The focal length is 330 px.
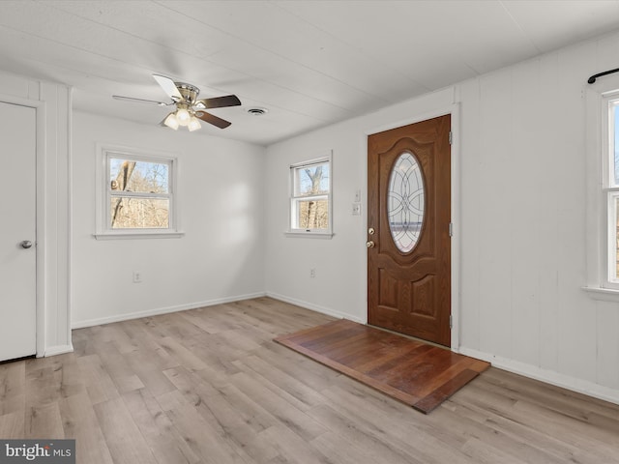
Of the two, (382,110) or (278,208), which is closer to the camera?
(382,110)

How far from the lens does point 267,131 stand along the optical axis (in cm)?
450

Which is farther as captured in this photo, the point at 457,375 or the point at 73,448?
the point at 457,375

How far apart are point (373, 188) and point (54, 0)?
294 centimetres

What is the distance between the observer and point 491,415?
203 centimetres

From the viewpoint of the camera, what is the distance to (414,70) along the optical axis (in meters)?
2.72

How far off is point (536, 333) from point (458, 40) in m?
2.19

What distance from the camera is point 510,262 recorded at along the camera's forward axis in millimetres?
2654

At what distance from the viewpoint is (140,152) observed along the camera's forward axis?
4.09 meters

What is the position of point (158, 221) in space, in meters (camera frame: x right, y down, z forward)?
(-1.98, -0.13, 4.37)

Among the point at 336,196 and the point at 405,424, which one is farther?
the point at 336,196

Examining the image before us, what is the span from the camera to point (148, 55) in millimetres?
2461

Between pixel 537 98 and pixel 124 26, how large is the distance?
2.91 m

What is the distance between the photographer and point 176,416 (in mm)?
2010

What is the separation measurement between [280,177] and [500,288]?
333 centimetres

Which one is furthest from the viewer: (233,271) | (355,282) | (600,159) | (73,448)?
(233,271)

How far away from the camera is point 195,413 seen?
2.04 meters

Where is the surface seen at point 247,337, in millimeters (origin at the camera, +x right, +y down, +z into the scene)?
(-633, 1074, 3389)

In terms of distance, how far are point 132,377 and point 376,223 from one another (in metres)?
2.67

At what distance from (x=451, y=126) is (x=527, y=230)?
1.12 metres

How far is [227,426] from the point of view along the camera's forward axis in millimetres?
1914

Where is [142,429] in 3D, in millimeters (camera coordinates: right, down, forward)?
(-936, 1110, 1875)

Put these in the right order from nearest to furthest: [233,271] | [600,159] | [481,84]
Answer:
[600,159]
[481,84]
[233,271]
